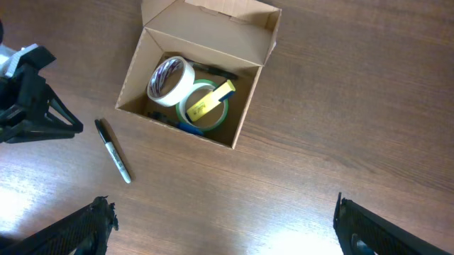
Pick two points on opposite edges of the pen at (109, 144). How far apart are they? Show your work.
True span: about 13.8 cm
Opposite edges: (97, 119), (128, 183)
Apparent span = sqrt((128 - 97)^2 + (183 - 119)^2) = 71 px
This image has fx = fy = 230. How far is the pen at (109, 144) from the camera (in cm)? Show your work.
Distance = focal length * true span / apparent span = 230 * 13.8 / 71 = 44.7 cm
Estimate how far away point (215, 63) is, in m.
0.41
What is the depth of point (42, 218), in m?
0.45
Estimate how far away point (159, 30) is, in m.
0.35
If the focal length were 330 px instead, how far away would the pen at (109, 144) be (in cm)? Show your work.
Distance = focal length * true span / apparent span = 330 * 13.8 / 71 = 64.1 cm
